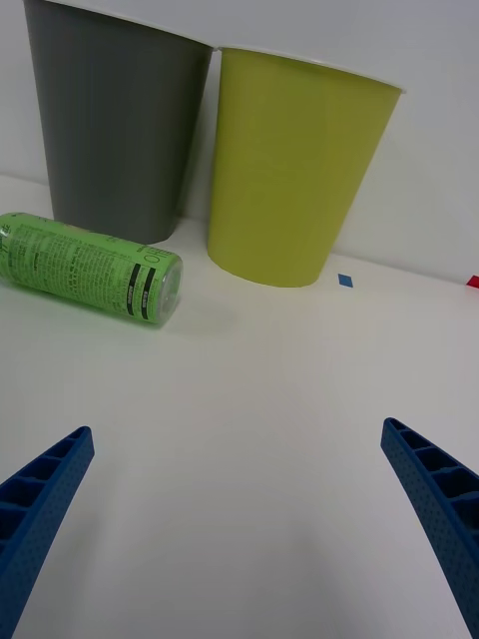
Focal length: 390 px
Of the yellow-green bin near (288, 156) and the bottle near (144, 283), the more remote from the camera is the yellow-green bin.
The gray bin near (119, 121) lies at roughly 38.9cm from the camera.
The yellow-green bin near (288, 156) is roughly 16.6cm across.
